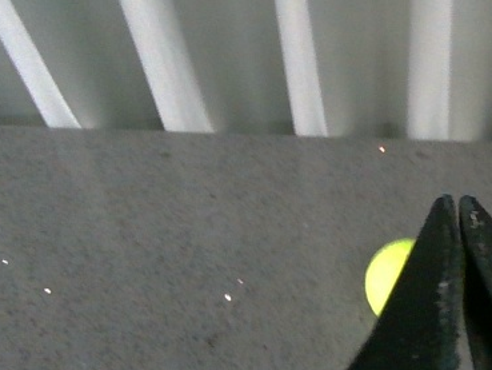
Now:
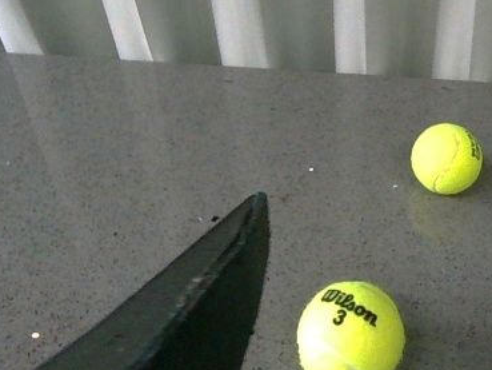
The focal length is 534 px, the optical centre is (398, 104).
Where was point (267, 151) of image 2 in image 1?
[198, 263]
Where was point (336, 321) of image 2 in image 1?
out of view
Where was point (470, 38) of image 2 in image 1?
[446, 96]
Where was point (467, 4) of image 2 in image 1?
[441, 60]
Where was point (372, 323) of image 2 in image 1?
out of view
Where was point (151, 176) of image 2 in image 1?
[52, 312]
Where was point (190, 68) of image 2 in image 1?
[122, 137]
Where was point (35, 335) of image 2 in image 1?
out of view
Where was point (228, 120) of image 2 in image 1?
[158, 216]
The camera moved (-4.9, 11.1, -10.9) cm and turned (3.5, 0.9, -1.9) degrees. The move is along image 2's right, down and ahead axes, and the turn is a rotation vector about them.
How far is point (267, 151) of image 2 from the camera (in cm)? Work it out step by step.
Match in image 1: (198, 263)
Lens distortion: small
Corrected for the turn = (198, 263) rotated by (-3.5, -0.9, 1.9) degrees = (178, 293)
Shift in y = 293 - 151 = 142 px
Pixels from centre = 293 - 104 = 189 px
Depth = (focal length · move down - pixels from centre · move ahead) / shift = (534 · 11.1 - 189 · (-10.9)) / 142 = (5927.4 - (-2060.1)) / 142 = 7987.5 / 142 = 56.2 cm
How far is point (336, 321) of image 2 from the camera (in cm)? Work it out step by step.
Match in image 1: out of view, so can't triangulate
Depth ≈ 32.0 cm
